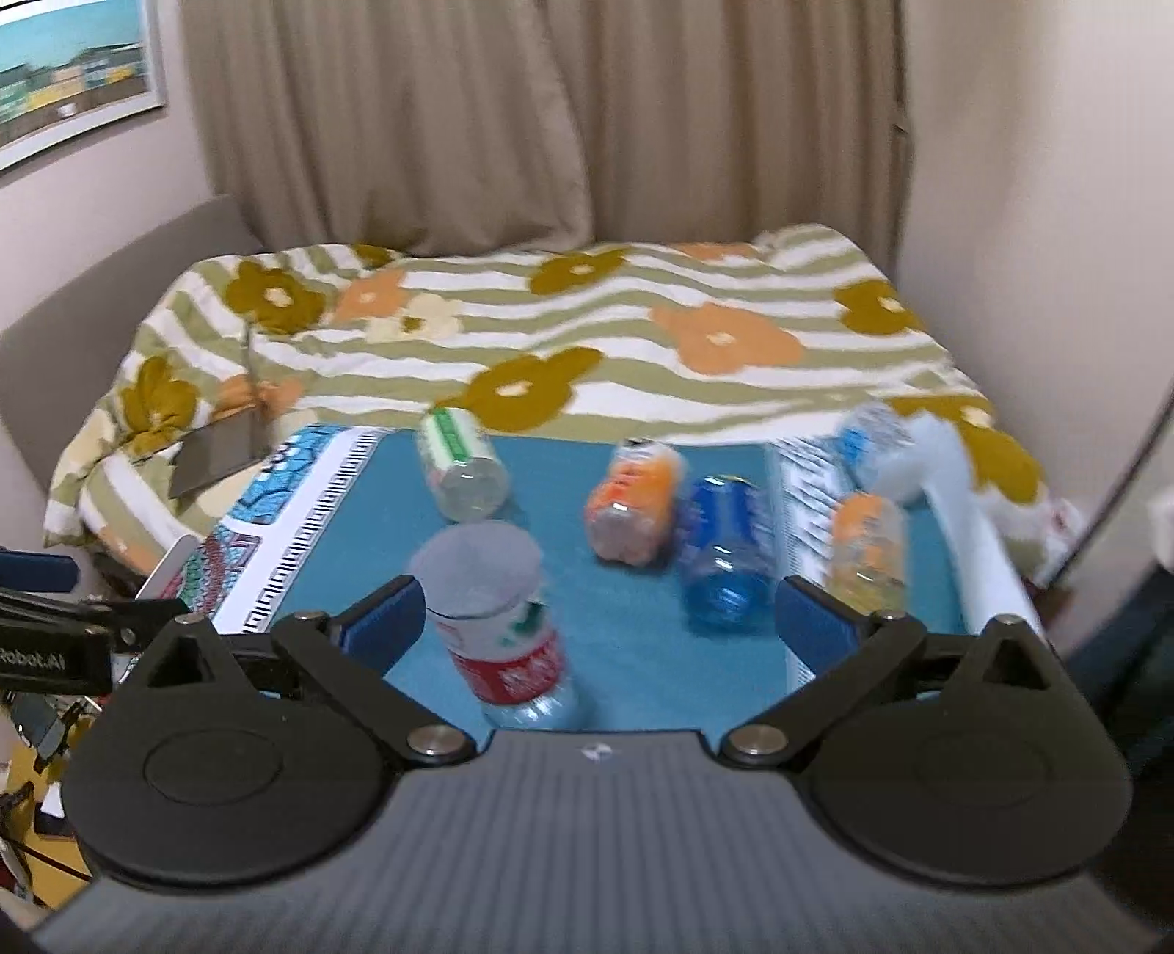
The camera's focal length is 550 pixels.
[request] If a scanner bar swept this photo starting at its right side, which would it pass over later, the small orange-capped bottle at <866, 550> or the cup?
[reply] The cup
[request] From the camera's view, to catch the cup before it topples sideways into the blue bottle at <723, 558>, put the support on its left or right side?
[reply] Right
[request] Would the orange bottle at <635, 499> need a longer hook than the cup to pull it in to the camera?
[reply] Yes
